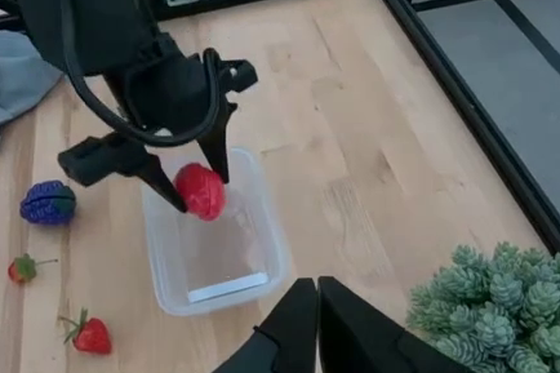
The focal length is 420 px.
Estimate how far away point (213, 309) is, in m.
0.412
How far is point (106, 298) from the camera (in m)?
0.425
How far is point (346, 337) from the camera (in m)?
0.074
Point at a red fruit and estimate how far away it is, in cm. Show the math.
Position in the image: (200, 187)
Opposite edges: (188, 165), (217, 216)
Size in the image = sqrt((217 - 188)**2 + (216 - 165)**2) = 59 px
True size ~ 5.6 cm
Distance from the camera = focal length * true size / size in the image = 420 * 5.6 / 59 = 39.9 cm
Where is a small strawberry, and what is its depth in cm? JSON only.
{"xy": [88, 336], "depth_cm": 38.0}
